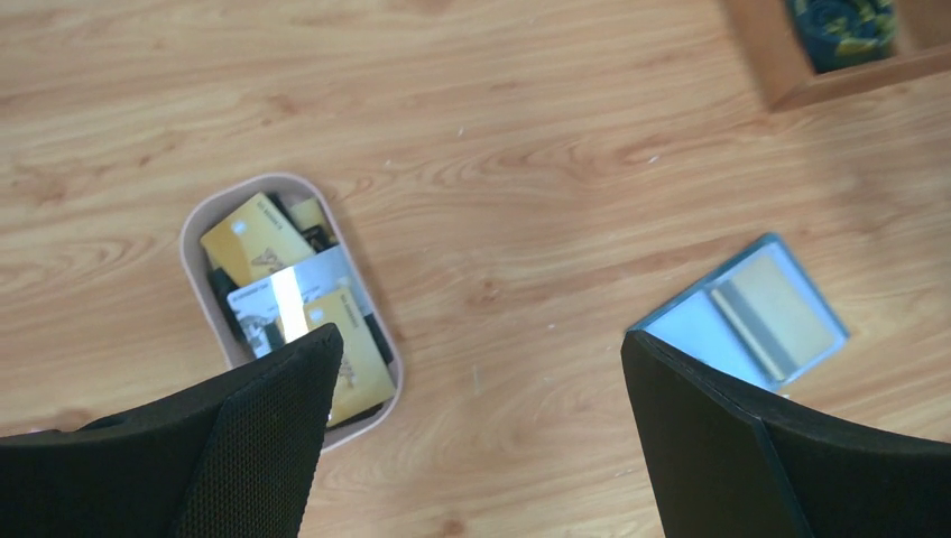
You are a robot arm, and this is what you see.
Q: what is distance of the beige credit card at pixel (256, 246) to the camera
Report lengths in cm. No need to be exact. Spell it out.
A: thirty-four centimetres
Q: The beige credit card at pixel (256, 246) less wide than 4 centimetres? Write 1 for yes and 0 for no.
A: 0
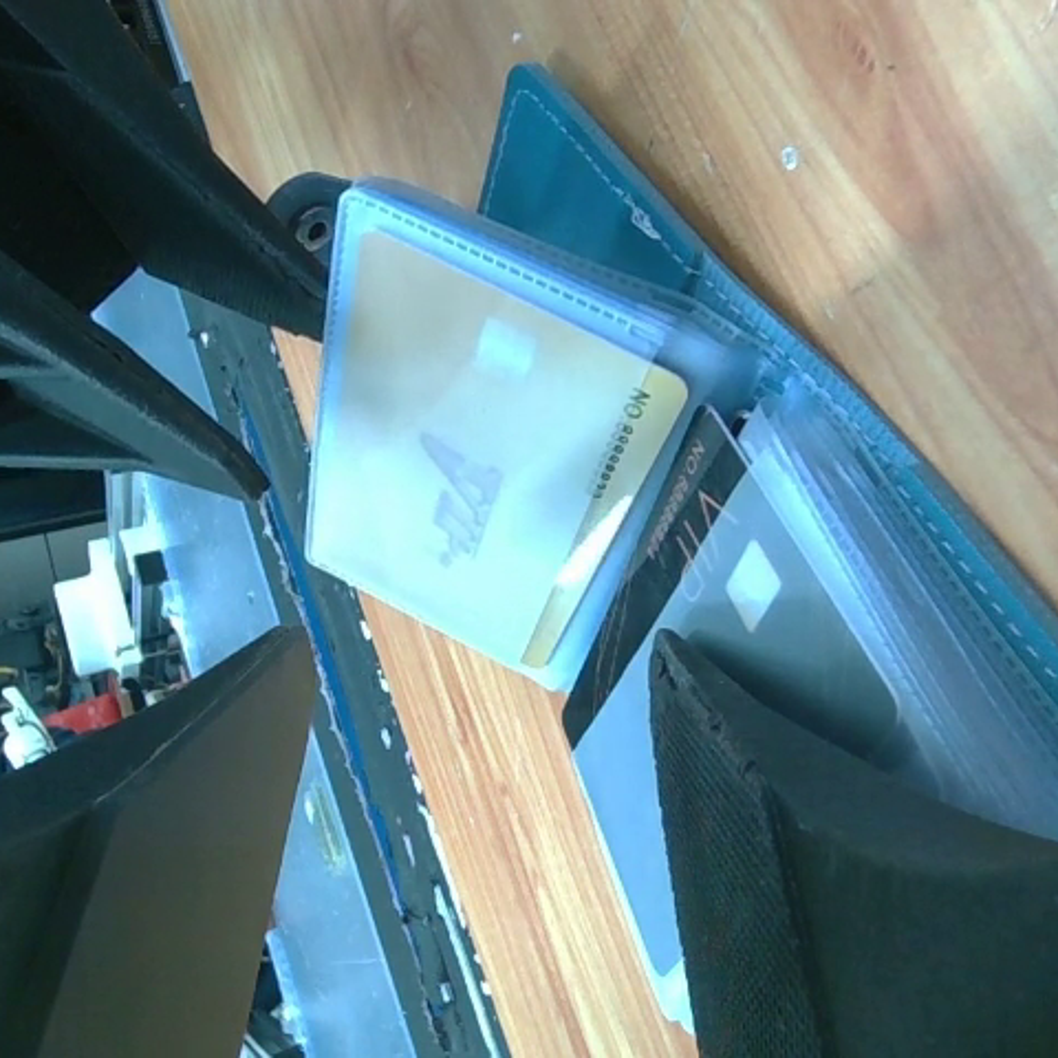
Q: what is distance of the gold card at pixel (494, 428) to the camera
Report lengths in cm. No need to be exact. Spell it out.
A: fifteen centimetres
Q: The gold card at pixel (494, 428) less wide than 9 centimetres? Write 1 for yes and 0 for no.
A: 1
